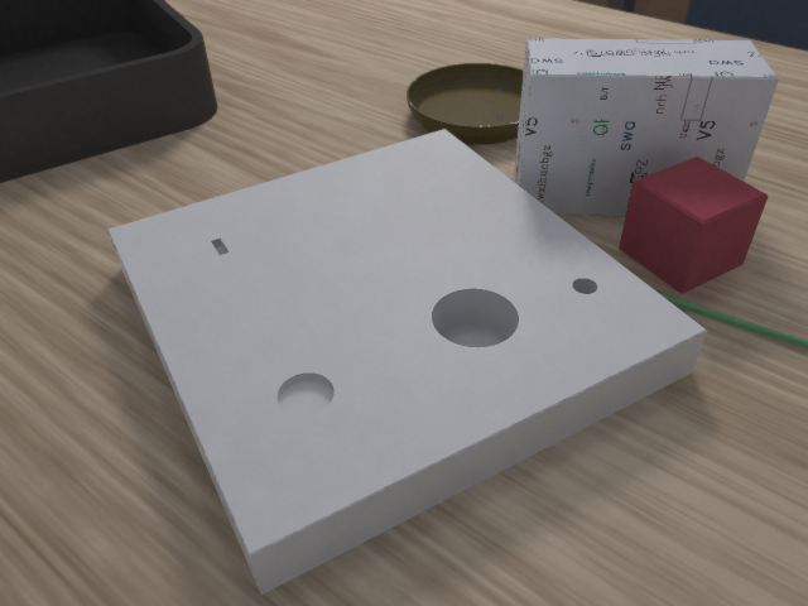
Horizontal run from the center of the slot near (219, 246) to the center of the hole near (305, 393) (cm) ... 10.1
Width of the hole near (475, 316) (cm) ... 3.5
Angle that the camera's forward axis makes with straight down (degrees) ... 49
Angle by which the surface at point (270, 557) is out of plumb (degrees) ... 0
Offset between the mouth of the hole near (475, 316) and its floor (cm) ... 2.1
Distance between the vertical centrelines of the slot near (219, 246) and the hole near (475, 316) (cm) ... 12.2
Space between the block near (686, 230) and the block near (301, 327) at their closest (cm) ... 3.0
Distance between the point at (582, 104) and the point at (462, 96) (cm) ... 15.7
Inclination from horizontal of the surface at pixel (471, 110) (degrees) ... 0
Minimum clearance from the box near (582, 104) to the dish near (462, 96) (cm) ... 2.5
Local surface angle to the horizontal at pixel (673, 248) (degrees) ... 90
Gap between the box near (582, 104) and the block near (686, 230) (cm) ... 0.5
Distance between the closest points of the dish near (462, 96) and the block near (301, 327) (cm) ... 2.1
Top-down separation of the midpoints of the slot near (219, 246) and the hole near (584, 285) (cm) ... 16.1
